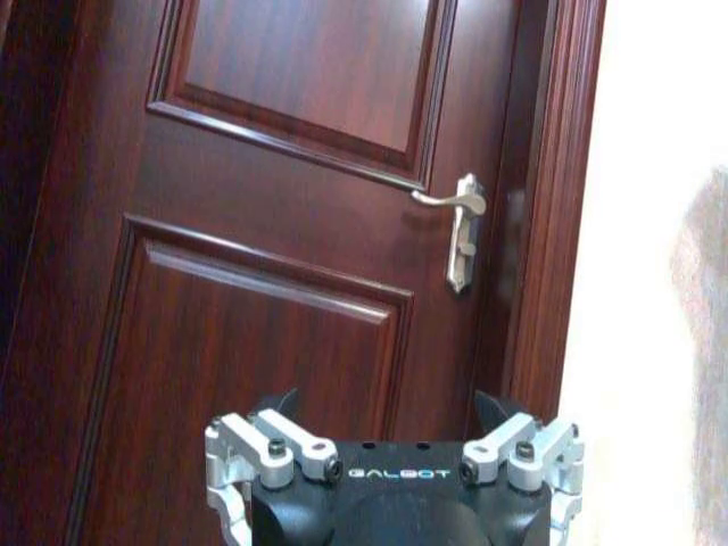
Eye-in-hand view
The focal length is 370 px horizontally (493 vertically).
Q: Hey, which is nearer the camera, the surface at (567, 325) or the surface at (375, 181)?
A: the surface at (567, 325)
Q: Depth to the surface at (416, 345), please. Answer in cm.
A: 60.1 cm
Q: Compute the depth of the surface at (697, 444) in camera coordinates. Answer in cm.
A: 54.3 cm
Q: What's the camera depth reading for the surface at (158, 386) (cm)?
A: 54.8 cm
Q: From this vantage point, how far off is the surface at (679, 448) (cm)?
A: 54.0 cm
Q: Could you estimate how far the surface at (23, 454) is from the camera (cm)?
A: 51.8 cm
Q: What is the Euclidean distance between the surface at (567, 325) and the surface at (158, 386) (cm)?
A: 59.1 cm
